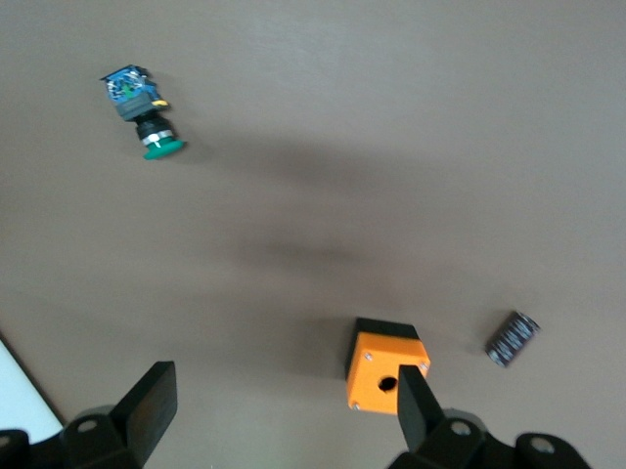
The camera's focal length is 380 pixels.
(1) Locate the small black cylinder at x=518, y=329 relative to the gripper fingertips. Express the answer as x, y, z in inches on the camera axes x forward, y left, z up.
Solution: 10.3, -9.5, -1.8
